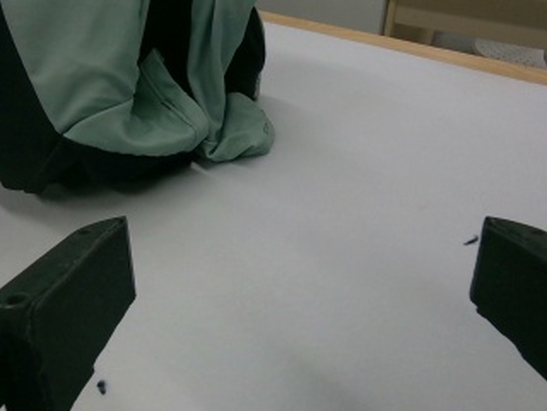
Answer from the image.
Q1. Estimate how far from the lens the spot at pixel (253, 257) is.
A1. Approximately 19.8 cm.

Q2. am i right that the spot at pixel (202, 163) is further from camera than the spot at pixel (216, 348)
A2. yes

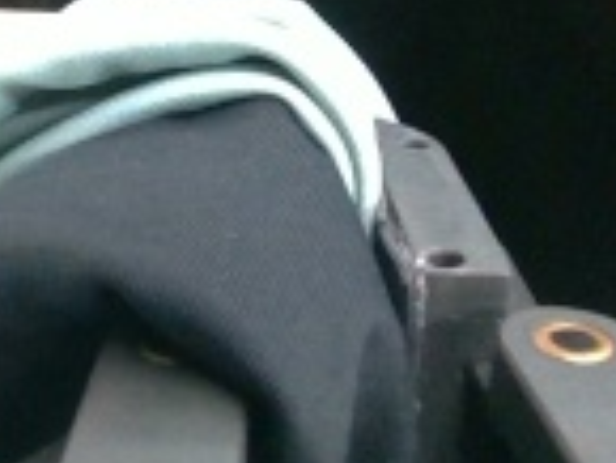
Q3. Estimate how far from the lens the spot at pixel (125, 460) is.
A3. Approximately 6.3 cm.

Q4. am i right that the spot at pixel (588, 227) is further from camera than the spot at pixel (431, 324)
A4. yes

